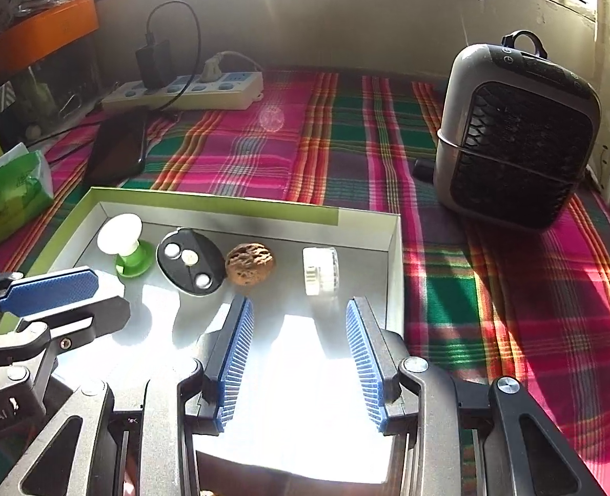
Prompt: Estimate how far from the lens the grey heater seen at (517, 139) is.
Response: That's 16.4 centimetres.

Prompt: Looking at this photo, is pixel (253, 169) or the walnut seen at (249, 262) farther from where the picture was taken?
Response: pixel (253, 169)

Prompt: Quick one: pixel (271, 257) or pixel (202, 482), which is farther out from the camera?
Response: Probably pixel (271, 257).

Prompt: Guess how far the small white cylinder seen at (321, 271) is from the lens.
Response: 17.6 centimetres, roughly.

